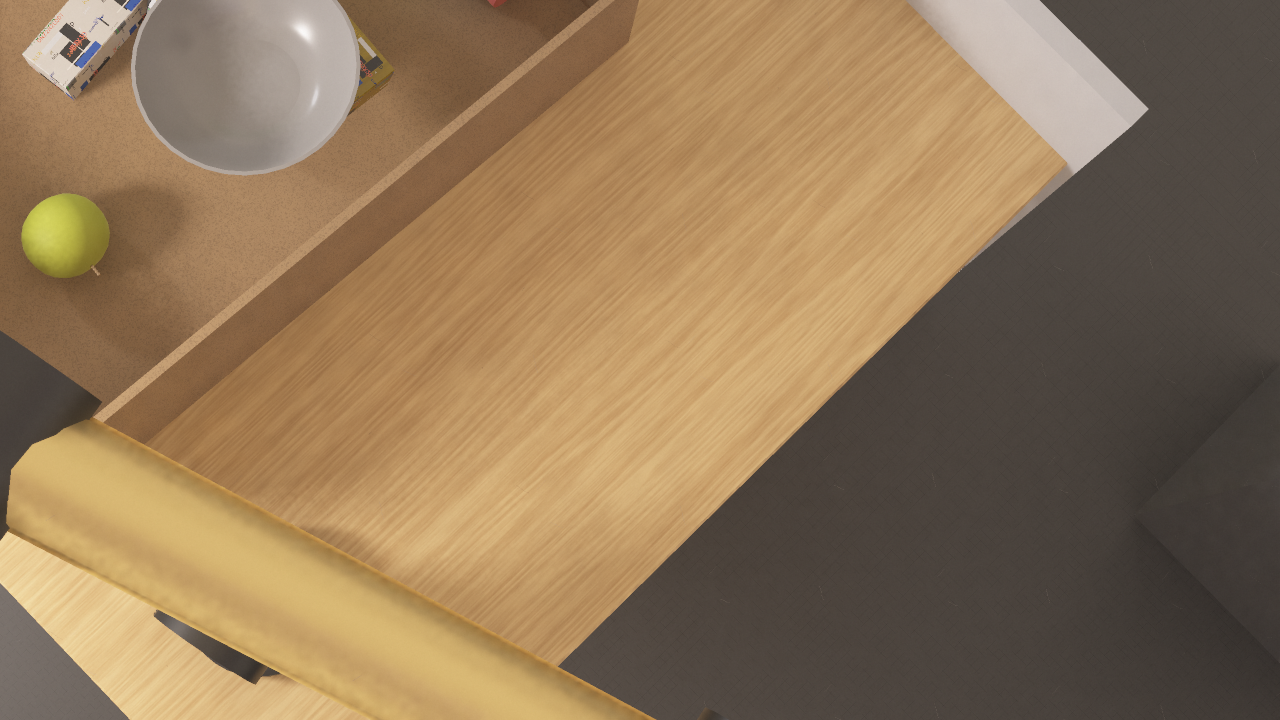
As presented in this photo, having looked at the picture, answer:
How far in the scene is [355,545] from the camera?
1.694 meters

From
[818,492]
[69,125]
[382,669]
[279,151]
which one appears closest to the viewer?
[382,669]

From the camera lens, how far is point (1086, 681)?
7.776 ft

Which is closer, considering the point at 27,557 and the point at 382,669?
the point at 382,669

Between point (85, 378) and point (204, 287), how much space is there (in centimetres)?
11.7

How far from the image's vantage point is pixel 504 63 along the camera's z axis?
1759 millimetres

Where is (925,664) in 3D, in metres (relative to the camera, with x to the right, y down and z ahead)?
(0.312, 0.333, 2.359)

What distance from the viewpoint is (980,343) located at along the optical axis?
241.8 centimetres

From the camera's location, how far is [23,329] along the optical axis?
5.562 feet

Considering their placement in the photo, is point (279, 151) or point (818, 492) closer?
point (279, 151)

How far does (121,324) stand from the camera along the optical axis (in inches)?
67.01

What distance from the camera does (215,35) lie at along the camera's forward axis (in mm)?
1625

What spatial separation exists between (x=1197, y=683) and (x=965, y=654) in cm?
26.1

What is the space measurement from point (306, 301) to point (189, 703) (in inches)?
12.76

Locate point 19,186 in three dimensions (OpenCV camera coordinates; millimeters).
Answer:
(-493, -138, 1712)

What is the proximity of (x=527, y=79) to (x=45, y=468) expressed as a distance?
673mm

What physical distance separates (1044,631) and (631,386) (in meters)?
0.835

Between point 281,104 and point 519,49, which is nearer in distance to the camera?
point 281,104

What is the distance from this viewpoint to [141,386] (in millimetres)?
1530

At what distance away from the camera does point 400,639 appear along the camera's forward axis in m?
1.063

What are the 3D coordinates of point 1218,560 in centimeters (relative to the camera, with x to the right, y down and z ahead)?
(61.4, 21.3, 228.6)

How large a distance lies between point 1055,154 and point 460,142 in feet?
1.668

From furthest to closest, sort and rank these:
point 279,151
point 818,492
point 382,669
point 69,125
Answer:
point 818,492, point 69,125, point 279,151, point 382,669
